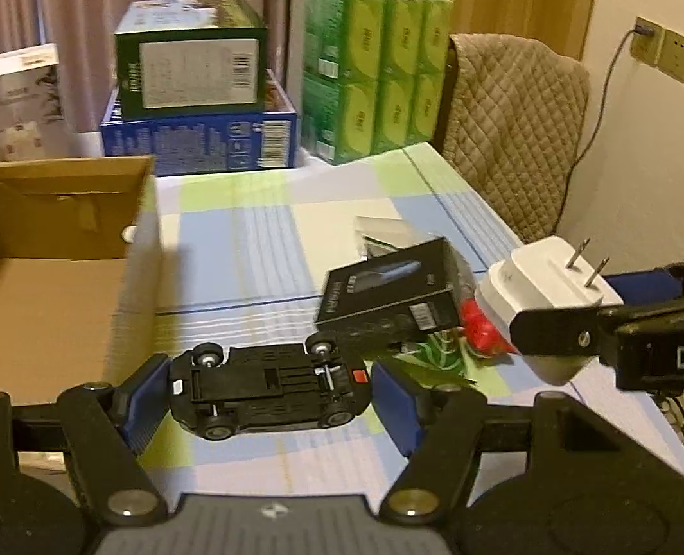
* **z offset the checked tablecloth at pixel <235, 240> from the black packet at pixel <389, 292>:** 6 inches
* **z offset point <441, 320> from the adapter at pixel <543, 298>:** 8 inches
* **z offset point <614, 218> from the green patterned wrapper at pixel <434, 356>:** 22 inches
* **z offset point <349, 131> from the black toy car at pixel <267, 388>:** 22 inches
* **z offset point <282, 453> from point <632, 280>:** 6 inches
